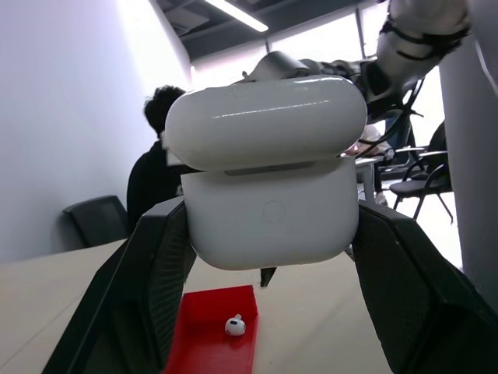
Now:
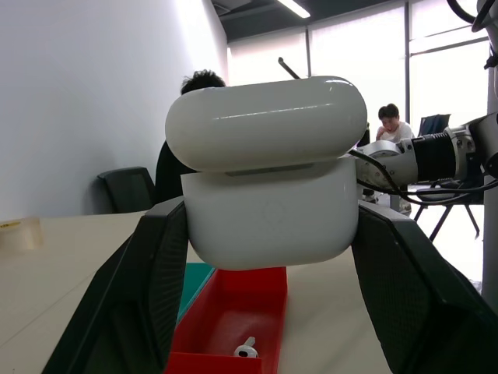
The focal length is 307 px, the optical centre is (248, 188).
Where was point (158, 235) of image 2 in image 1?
on the gripper
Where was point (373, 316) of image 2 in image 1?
on the gripper
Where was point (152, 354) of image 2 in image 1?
on the gripper
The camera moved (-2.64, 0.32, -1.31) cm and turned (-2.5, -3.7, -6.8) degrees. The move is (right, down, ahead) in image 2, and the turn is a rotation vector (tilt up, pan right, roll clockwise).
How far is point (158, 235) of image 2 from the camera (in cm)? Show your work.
In image 1: it moves with the camera, so can't triangulate
Depth ≈ 7.1 cm
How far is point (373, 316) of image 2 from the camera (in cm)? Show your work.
In image 1: it moves with the camera, so can't triangulate
Depth ≈ 7.9 cm
